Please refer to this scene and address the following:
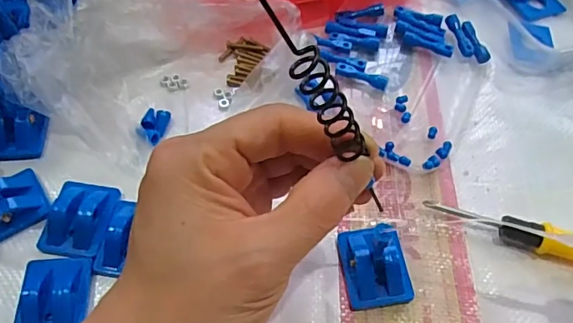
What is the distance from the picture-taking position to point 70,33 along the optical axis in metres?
0.302

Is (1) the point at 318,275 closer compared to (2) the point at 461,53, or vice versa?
(1) the point at 318,275

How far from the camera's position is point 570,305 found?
27.1cm

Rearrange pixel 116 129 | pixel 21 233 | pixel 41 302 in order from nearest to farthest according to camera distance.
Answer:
pixel 41 302 → pixel 21 233 → pixel 116 129

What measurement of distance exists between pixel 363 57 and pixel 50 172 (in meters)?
0.228

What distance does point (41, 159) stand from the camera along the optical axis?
12.38 inches

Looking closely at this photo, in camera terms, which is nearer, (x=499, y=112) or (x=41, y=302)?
(x=41, y=302)

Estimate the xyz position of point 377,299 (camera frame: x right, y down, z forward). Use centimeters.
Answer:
(4.9, 7.3, 26.3)

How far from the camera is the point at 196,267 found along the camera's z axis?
6.85 inches

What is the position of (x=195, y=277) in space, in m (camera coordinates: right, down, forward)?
(-0.032, 0.040, 0.174)

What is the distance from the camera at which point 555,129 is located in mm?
334

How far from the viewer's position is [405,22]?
0.375 m

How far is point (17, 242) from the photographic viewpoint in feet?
0.925

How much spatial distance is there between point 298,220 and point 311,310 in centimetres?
10.4

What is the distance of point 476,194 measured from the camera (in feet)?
1.011

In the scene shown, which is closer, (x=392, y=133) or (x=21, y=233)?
(x=21, y=233)

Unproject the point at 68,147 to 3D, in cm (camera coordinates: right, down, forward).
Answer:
(-13.8, -0.9, 31.7)

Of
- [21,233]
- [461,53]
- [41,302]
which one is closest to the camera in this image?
[41,302]

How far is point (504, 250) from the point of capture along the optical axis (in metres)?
0.286

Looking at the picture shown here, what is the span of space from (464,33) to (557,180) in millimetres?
128

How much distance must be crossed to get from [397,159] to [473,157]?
0.053m

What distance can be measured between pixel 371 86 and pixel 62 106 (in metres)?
0.200

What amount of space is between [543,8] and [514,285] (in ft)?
0.794
